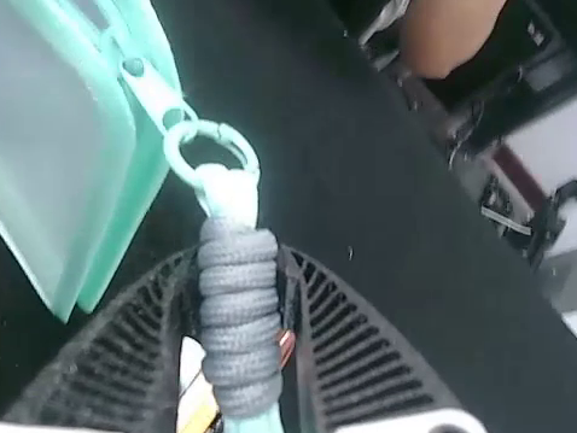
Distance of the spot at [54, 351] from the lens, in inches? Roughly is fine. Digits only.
12
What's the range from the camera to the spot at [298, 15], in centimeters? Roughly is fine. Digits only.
49
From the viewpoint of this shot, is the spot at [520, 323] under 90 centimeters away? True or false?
True
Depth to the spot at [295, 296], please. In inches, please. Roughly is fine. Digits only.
5
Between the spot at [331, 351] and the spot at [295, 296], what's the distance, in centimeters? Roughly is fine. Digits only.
2
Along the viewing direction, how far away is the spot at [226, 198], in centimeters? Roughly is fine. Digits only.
13
